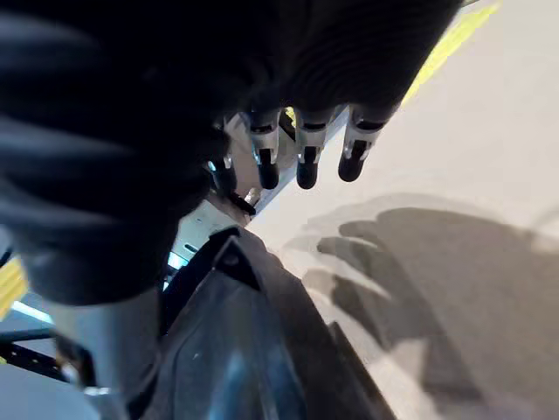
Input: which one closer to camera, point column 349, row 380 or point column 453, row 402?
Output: The closer one is point column 453, row 402.
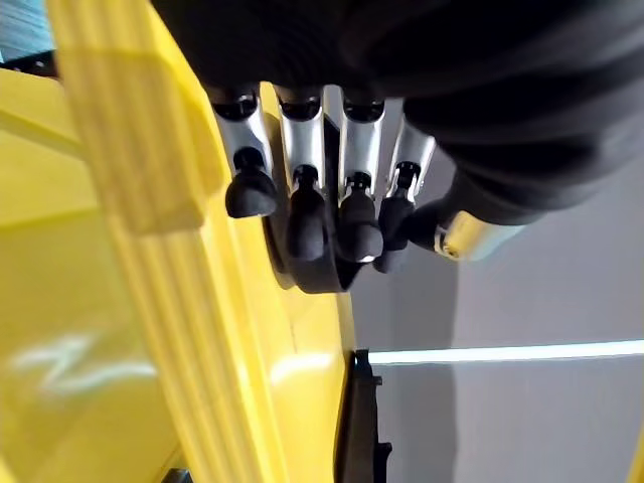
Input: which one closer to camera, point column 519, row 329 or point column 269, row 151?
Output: The closer one is point column 269, row 151.
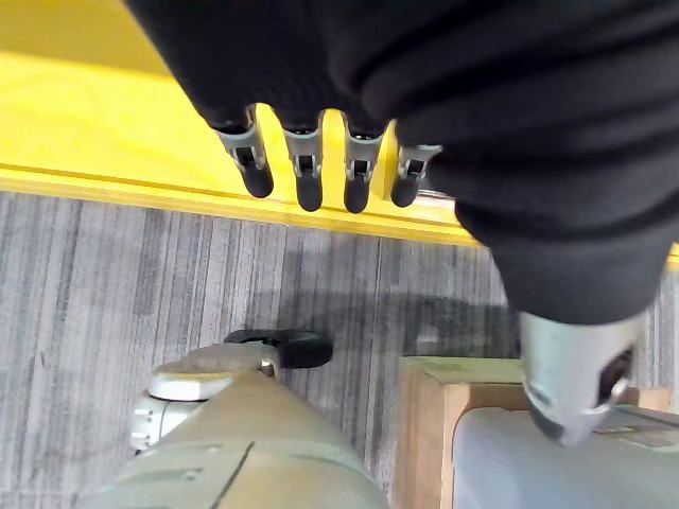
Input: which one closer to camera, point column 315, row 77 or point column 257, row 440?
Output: The closer one is point column 315, row 77.
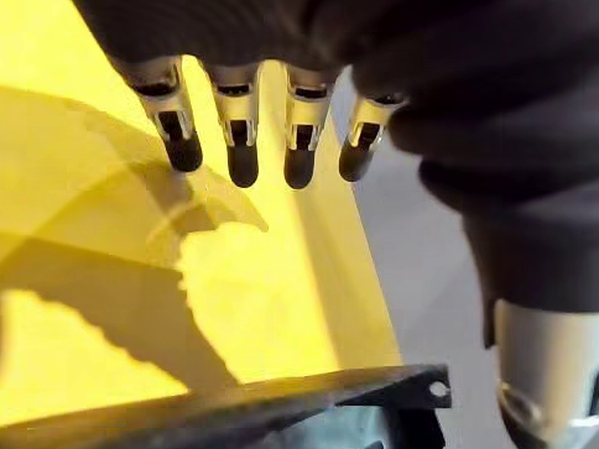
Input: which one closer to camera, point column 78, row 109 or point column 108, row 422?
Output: The closer one is point column 108, row 422.
